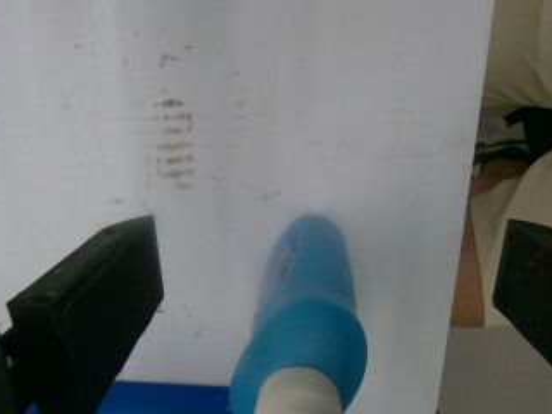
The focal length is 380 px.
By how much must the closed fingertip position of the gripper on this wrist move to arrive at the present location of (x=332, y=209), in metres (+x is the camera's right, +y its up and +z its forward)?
(0.031, 0.006, 0.181)

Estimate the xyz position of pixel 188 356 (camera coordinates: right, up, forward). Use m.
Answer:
(-0.077, -0.132, 0.333)

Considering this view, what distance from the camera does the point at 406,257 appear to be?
0.30m

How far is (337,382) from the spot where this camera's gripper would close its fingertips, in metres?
0.06

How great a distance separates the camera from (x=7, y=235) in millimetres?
323

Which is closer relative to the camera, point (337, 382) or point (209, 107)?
point (337, 382)

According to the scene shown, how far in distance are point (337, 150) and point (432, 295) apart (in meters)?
0.14

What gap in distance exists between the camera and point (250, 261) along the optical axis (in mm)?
309

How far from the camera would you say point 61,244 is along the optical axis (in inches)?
12.59

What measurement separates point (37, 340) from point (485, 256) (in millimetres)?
391

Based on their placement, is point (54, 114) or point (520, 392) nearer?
point (54, 114)

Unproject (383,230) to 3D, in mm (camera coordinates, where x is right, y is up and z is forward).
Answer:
(86, -19, 295)

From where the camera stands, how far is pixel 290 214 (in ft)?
0.98

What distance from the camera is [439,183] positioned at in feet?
0.93

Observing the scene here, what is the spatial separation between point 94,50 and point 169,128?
0.08 meters

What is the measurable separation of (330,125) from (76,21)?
8.08 inches

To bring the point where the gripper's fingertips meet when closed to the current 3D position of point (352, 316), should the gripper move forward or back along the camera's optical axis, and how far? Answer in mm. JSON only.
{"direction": "forward", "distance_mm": 39}

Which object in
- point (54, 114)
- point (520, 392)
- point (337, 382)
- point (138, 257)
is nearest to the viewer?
point (138, 257)

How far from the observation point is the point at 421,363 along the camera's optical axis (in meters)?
0.32

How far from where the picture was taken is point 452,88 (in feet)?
0.88

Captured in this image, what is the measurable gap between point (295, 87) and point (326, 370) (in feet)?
0.67

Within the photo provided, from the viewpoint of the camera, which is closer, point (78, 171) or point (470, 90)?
point (470, 90)

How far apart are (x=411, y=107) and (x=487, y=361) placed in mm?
914

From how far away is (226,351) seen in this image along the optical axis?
1.081 ft

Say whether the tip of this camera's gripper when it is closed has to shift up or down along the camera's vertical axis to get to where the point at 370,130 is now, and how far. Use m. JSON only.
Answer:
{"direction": "up", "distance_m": 0.065}

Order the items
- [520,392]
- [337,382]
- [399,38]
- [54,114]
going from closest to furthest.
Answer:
[337,382]
[399,38]
[54,114]
[520,392]

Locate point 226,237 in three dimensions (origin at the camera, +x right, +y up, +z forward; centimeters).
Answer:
(-4.0, -2.5, 30.6)
